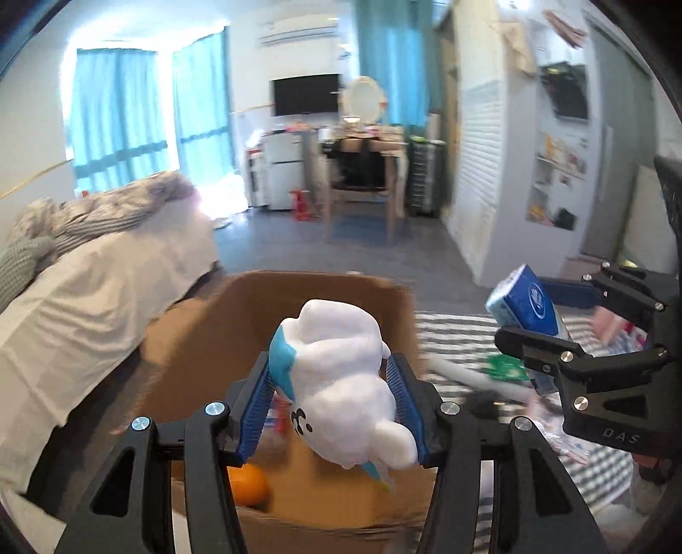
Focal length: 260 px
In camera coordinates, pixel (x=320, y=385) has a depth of 88mm.
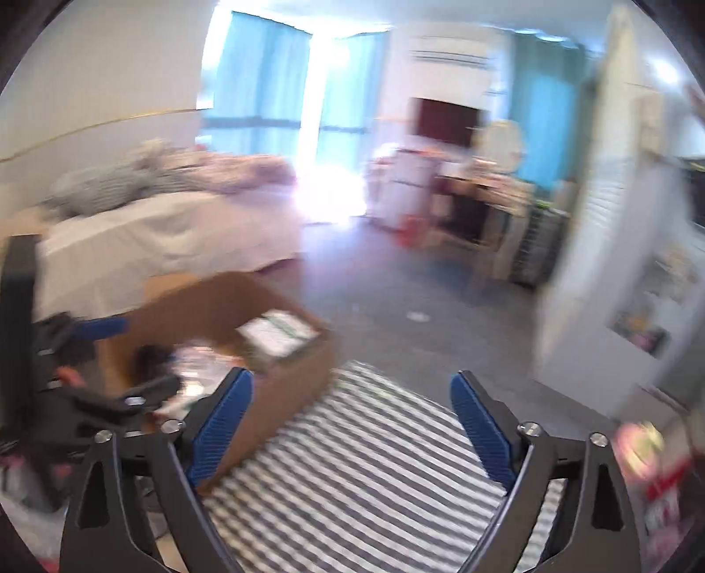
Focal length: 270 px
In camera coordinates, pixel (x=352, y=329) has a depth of 1348mm.
